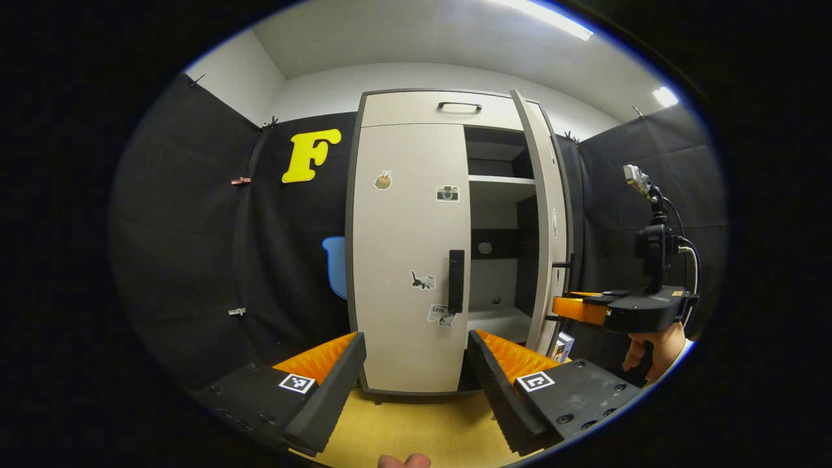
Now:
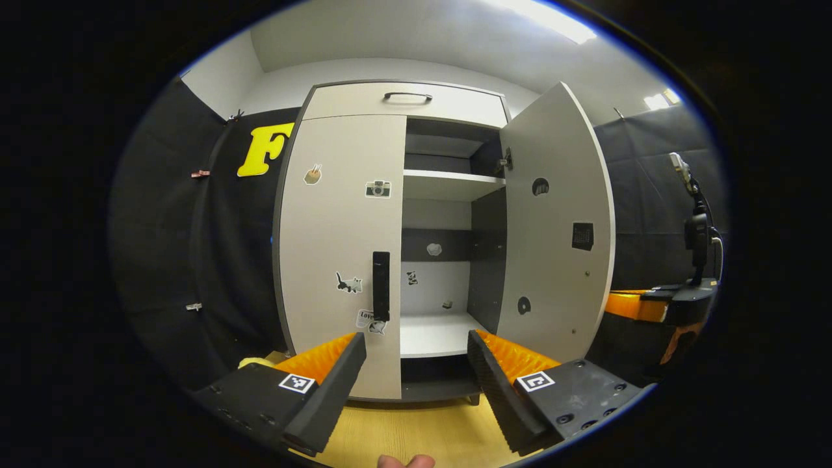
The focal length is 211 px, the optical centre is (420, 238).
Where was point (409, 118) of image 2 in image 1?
[465, 127]
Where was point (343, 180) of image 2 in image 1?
[413, 185]
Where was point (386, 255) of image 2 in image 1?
[461, 252]
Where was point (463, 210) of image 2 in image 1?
[509, 211]
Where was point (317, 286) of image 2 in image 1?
[391, 284]
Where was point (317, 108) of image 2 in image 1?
[374, 115]
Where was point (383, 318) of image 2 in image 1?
[456, 310]
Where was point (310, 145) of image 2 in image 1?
[375, 152]
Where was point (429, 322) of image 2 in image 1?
[481, 316]
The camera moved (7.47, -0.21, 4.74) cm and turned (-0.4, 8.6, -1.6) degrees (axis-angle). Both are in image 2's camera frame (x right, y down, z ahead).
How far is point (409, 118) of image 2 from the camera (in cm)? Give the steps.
Same point in image 1: (465, 127)
Lens distortion: too large to triangulate
Depth ≈ 40.7 cm
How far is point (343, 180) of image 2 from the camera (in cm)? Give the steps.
Same point in image 1: (413, 185)
Lens distortion: too large to triangulate
Depth ≈ 37.5 cm
